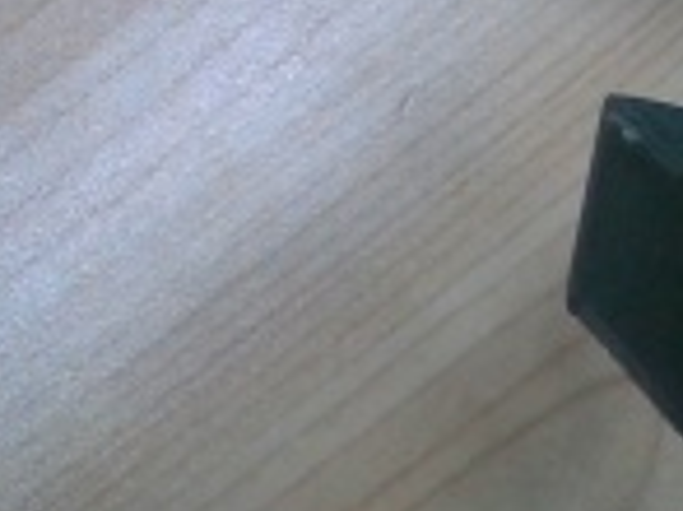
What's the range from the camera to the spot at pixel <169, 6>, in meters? 0.127 meters.
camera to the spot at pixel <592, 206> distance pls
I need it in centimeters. 10.3 centimeters.
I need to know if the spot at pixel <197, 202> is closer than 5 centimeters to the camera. No.
